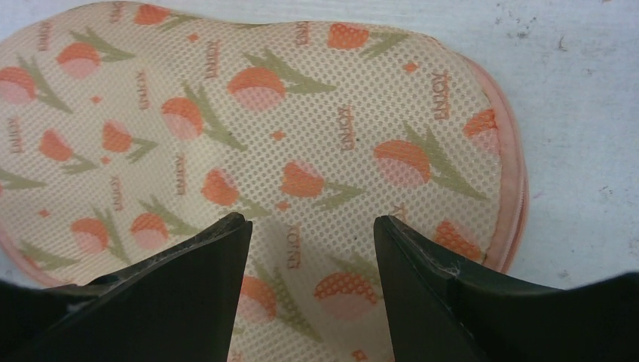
depth at the point at 298,85: 6.5 inches
the point at 472,70 depth from viewpoint: 6.0 inches
the point at 475,137 distance from viewpoint: 5.9 inches
the point at 272,169 depth: 6.5 inches
depth of the point at 596,16: 6.4 inches
the point at 510,233 range from camera: 5.8 inches
the point at 609,169 camera range: 6.3 inches
